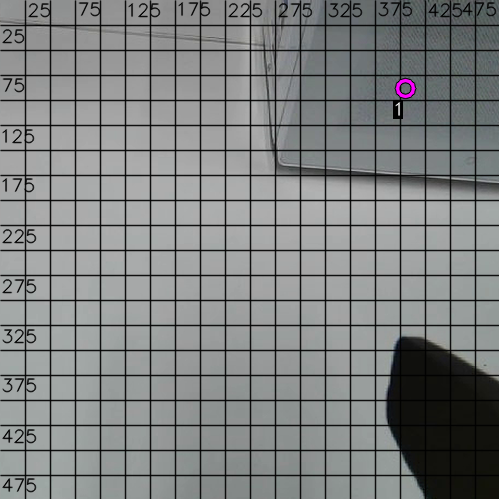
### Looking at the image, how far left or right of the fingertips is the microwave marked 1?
19.5 cm to the right

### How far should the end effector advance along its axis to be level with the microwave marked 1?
35.3 cm

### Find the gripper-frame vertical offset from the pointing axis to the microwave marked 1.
2.9 cm up

